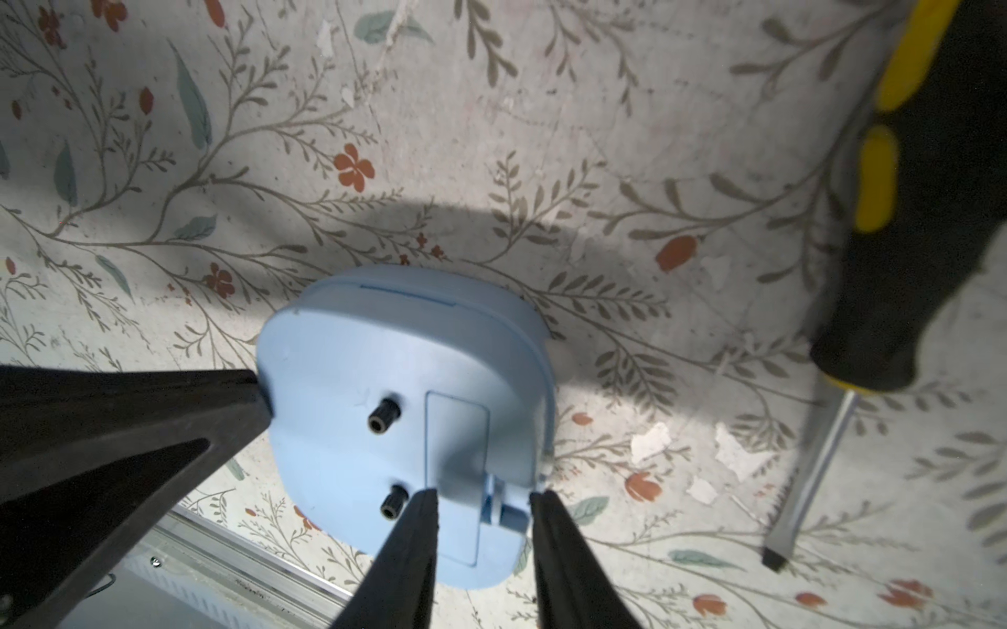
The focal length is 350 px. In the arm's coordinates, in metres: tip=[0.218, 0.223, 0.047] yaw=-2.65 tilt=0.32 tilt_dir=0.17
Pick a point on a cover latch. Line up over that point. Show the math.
Cover latch: pixel (497, 497)
Where the gripper would land: (497, 487)
Gap right in the image ≈ 0.000 m
Gap up in the image ≈ -0.004 m
Image right, in the arm's axes = (cos(yaw), sin(yaw)) = (cos(-2.65), sin(-2.65)) = (-0.882, -0.472)
Image up, in the arm's axes = (-sin(yaw), cos(yaw)) = (0.472, -0.882)
Move = gap right · image right + gap up · image up = 0.000 · (-0.882, -0.472) + (-0.004) · (0.472, -0.882) = (-0.002, 0.004) m
Target = tip + move = (0.218, 0.223) + (-0.002, 0.004) = (0.216, 0.227) m
Length of the move = √((-0.002)² + 0.004²) = 0.004 m
Lined up before moving (within 0.02 m)? 0.004 < 0.02, so yes
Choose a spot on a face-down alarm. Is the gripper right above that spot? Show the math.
Face-down alarm: pixel (349, 369)
Where the gripper would land: (497, 487)
Gap right in the image ≈ -0.044 m
Gap up in the image ≈ 0.029 m
Image right, in the arm's axes = (cos(yaw), sin(yaw)) = (cos(-2.65), sin(-2.65)) = (-0.882, -0.472)
Image up, in the arm's axes = (-sin(yaw), cos(yaw)) = (0.472, -0.882)
Move = gap right · image right + gap up · image up = -0.044 · (-0.882, -0.472) + 0.029 · (0.472, -0.882) = (0.052, -0.005) m
Target = tip + move = (0.218, 0.223) + (0.052, -0.005) = (0.270, 0.218) m
Length of the move = √(0.052² + (-0.005)²) = 0.052 m
Lined up (within 0.02 m)? 0.052 ≥ 0.02, so no
